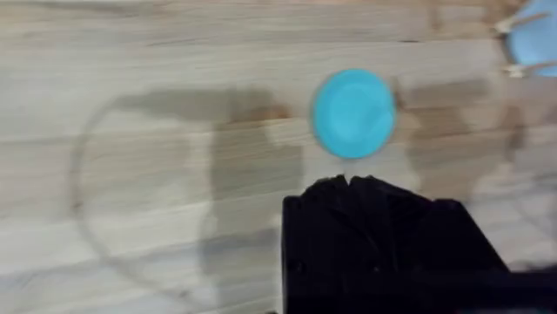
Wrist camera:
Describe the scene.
A blurry view looks down on a pale, wood-grained surface with shadows across it. A round, flat-looking object lies near the middle, with a dark gripper at the bottom edge. Part of another object shows in the top right corner.
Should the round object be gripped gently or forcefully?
Gently
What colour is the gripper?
The gripper is black.
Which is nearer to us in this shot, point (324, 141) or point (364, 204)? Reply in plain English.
The nearer one is point (364, 204).
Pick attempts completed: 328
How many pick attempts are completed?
328 pick attempts
